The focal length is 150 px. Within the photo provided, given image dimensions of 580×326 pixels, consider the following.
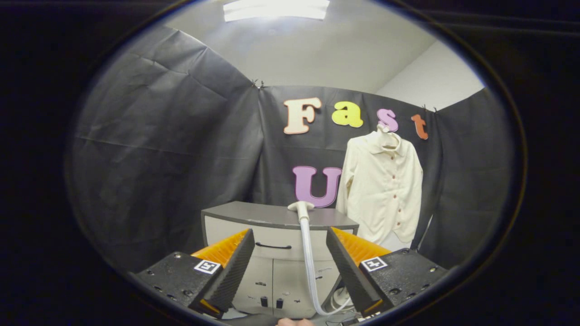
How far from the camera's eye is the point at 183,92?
0.40 meters

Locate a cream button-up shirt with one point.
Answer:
(383, 190)

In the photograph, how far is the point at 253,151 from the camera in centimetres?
83.2

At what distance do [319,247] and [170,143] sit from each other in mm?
653

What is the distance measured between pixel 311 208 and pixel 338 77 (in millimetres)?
2657

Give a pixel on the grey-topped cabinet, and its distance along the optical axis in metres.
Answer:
[272,218], 0.456 metres

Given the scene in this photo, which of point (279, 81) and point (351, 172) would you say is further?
point (279, 81)

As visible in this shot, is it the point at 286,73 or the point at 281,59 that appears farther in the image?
the point at 286,73

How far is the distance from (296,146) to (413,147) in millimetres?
716

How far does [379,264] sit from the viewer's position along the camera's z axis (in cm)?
6.3

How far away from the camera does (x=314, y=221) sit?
44.1cm

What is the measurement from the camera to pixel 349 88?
92.54 inches

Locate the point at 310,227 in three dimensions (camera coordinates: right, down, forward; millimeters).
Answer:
(48, 190, 390)

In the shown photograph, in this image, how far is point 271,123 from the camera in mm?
973

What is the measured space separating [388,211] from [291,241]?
1.413ft

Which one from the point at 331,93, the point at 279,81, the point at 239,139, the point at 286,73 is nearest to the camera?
the point at 239,139

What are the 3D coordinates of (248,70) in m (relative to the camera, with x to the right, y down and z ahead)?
(-0.740, -1.838, 1.833)

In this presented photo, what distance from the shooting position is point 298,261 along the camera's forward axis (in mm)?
385

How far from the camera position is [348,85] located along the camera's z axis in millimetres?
2297
